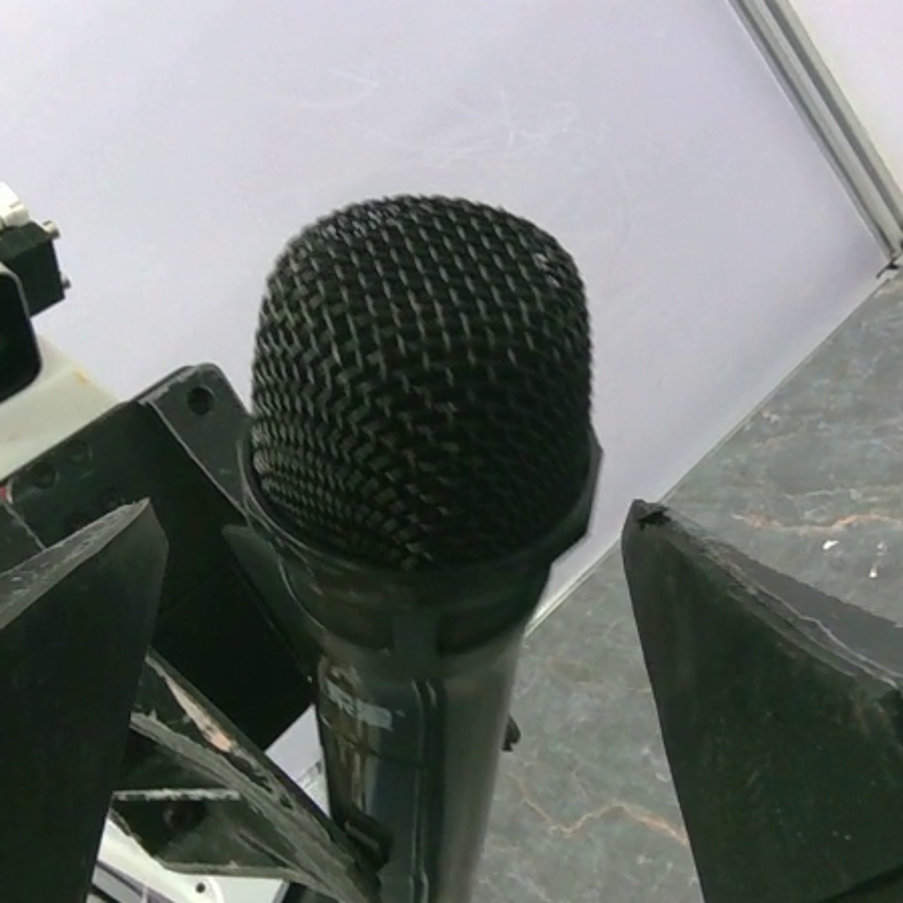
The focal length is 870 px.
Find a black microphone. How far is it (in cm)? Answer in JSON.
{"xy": [419, 465], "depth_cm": 10.3}
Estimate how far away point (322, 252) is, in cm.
10.5
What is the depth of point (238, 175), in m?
0.723
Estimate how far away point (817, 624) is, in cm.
9.2
